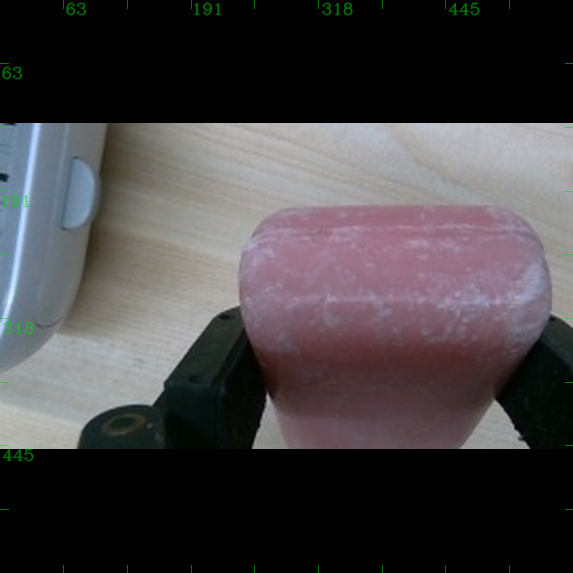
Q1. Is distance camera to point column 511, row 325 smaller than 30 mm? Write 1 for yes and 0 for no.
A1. 0

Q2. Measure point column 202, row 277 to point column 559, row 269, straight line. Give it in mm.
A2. about 135 mm

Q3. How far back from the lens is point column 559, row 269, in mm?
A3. about 159 mm

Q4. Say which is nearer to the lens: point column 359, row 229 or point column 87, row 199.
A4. point column 359, row 229

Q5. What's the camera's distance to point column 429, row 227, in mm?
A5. about 76 mm

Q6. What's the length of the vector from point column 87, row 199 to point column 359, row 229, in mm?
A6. about 89 mm

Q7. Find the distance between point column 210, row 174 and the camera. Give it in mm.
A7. about 178 mm

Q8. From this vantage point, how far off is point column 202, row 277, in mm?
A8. about 180 mm

